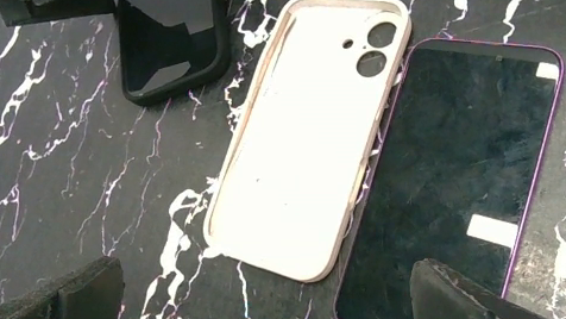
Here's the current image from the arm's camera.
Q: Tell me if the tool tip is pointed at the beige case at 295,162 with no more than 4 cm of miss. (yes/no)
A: No
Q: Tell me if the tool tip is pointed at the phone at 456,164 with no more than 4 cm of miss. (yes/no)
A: No
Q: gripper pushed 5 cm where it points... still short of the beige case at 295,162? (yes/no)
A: Yes
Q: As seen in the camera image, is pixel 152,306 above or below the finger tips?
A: Below
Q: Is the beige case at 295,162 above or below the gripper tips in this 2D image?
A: Above
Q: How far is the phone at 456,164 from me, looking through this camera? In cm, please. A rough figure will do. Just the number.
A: 24
